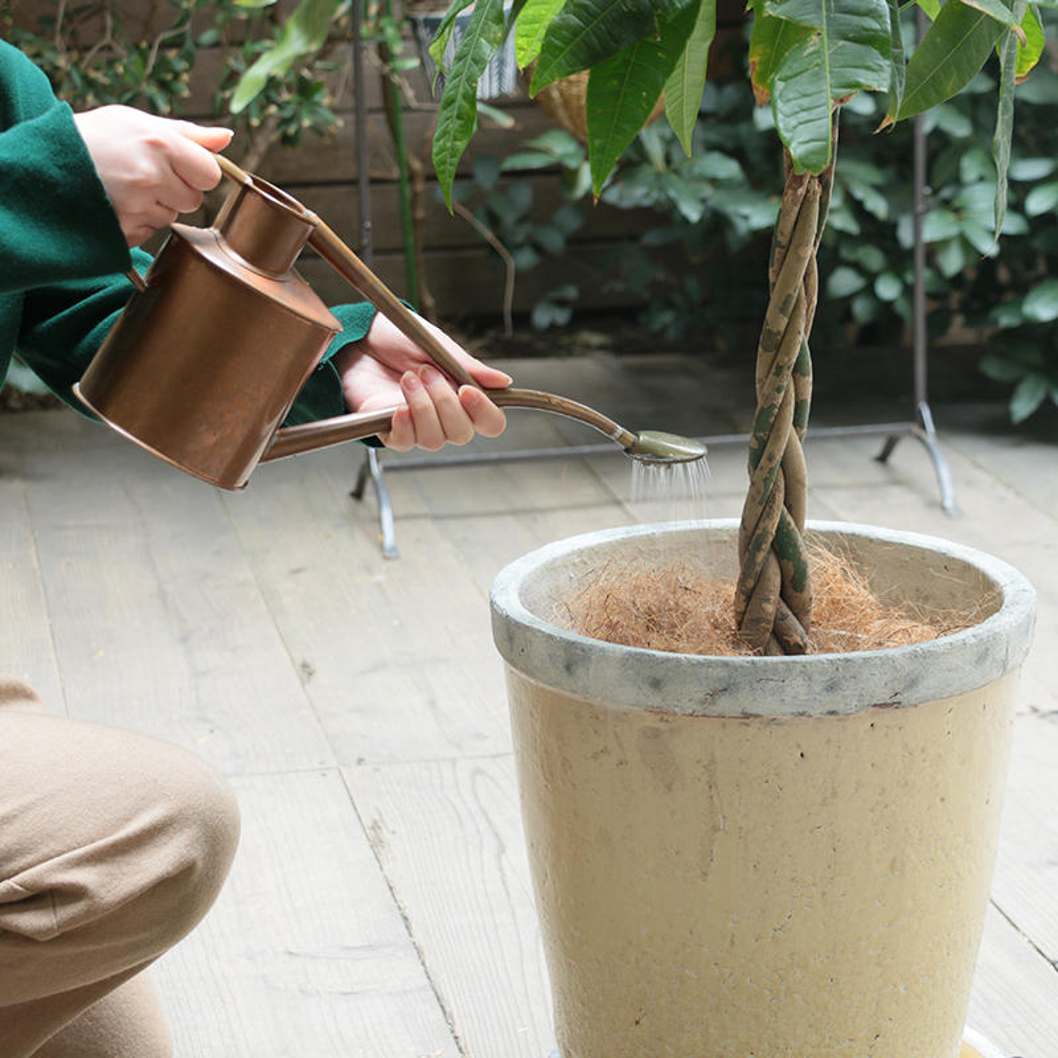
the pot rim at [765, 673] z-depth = 160 cm
